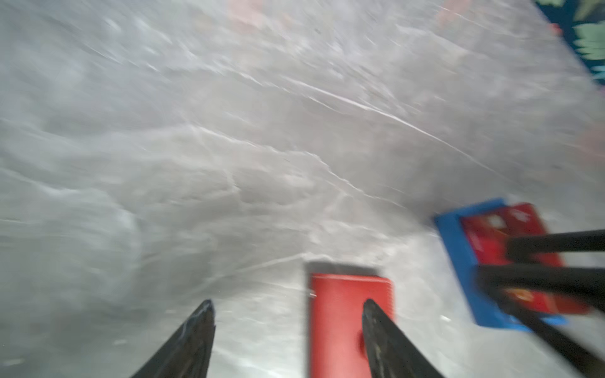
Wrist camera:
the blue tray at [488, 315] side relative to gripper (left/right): Right.
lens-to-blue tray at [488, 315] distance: 197mm.
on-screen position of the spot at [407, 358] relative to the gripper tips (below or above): Below.
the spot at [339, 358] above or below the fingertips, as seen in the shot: Below.
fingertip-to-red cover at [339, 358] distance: 123mm.
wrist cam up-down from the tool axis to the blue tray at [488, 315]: 100mm down.
